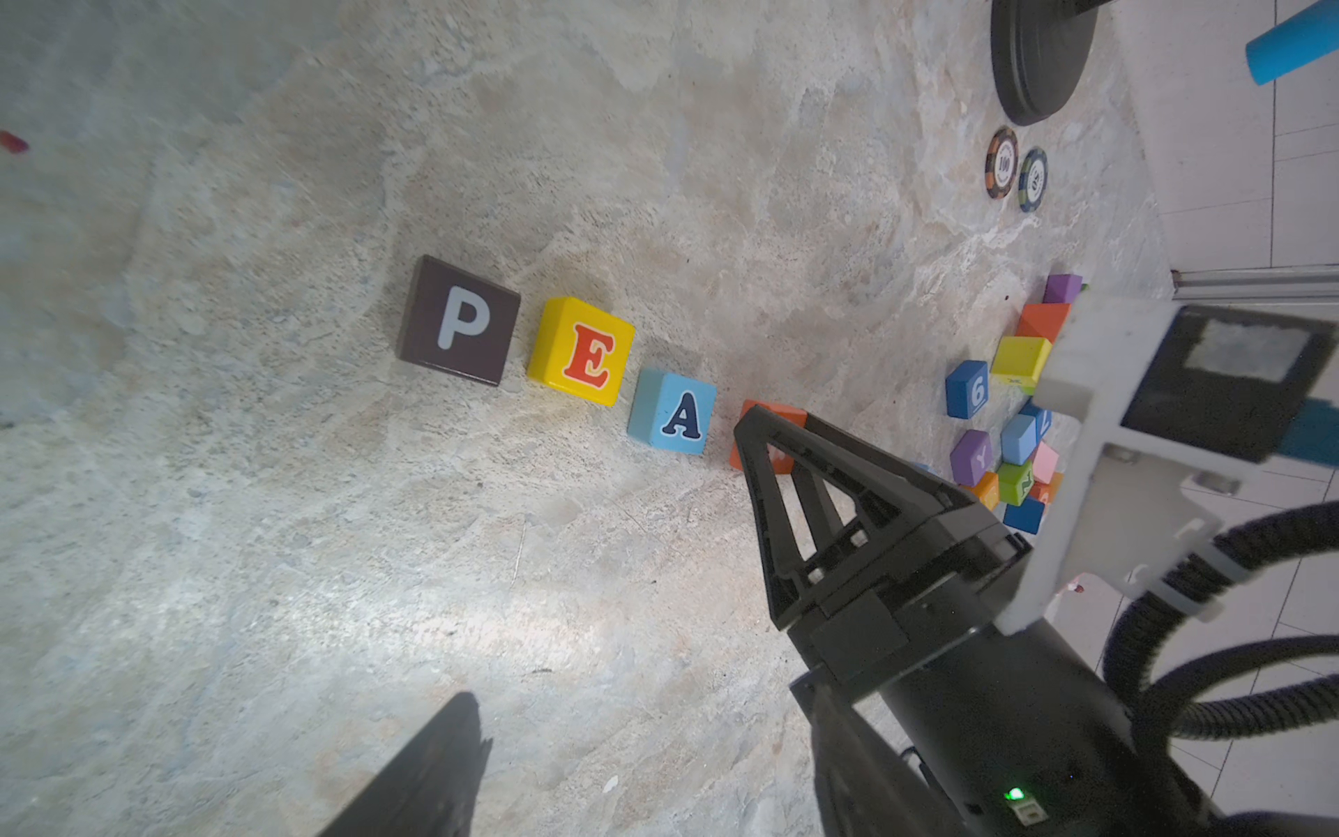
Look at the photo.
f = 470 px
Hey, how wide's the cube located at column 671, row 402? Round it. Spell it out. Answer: Three centimetres.
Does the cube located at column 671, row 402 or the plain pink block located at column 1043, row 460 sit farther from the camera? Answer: The plain pink block.
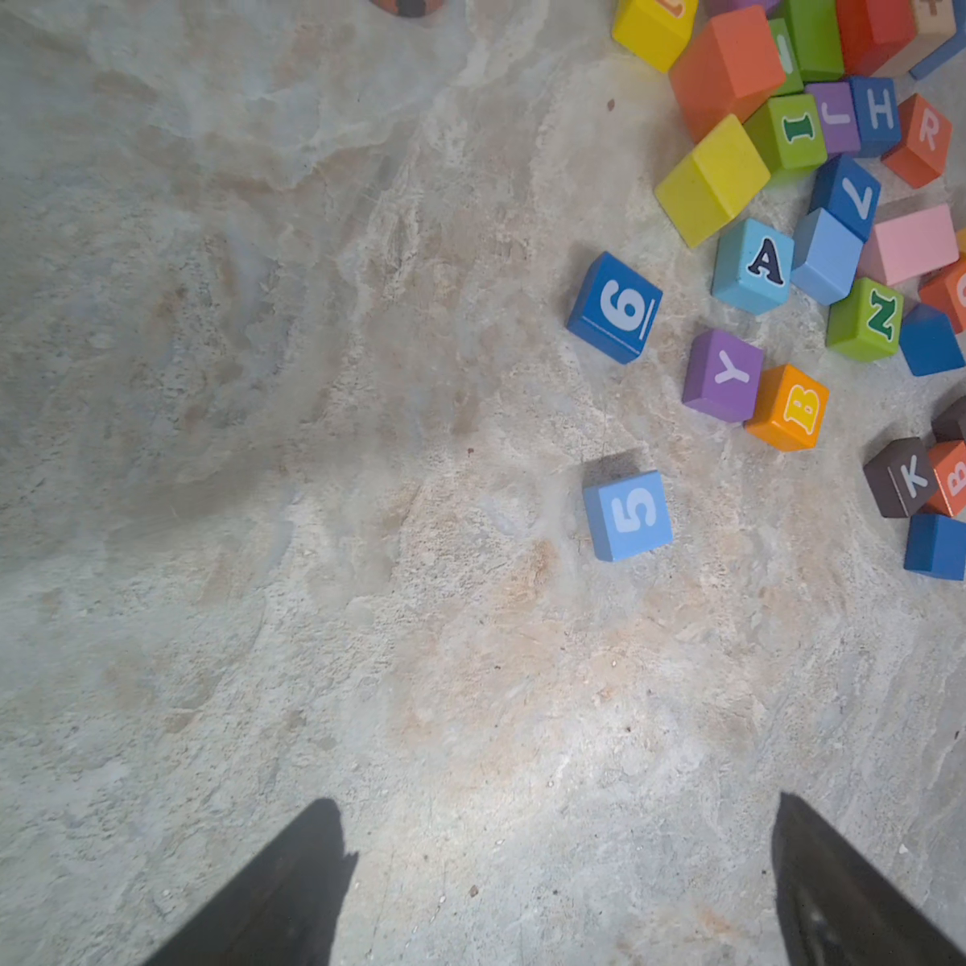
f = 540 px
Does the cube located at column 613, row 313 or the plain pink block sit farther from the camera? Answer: The plain pink block.
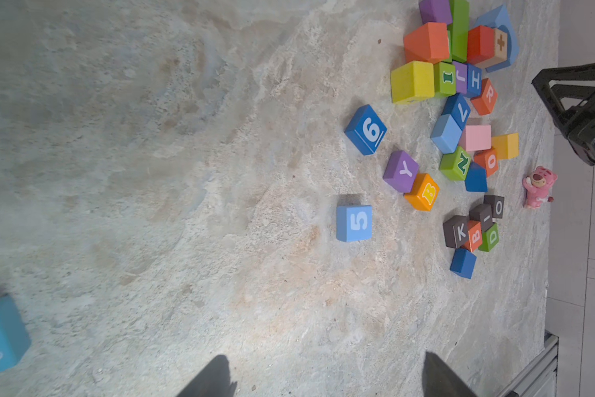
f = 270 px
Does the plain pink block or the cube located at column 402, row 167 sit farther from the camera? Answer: The plain pink block.
